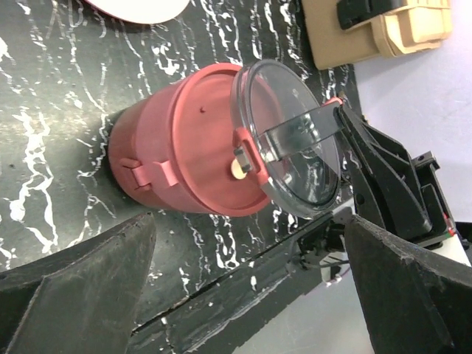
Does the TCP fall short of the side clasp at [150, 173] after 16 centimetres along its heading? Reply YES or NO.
NO
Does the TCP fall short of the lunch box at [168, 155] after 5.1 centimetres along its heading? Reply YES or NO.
YES
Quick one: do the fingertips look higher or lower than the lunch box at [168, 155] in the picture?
lower
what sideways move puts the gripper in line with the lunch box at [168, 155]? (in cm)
6.8 left
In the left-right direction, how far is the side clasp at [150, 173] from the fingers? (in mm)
94 left
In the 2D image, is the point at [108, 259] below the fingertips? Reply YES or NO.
YES
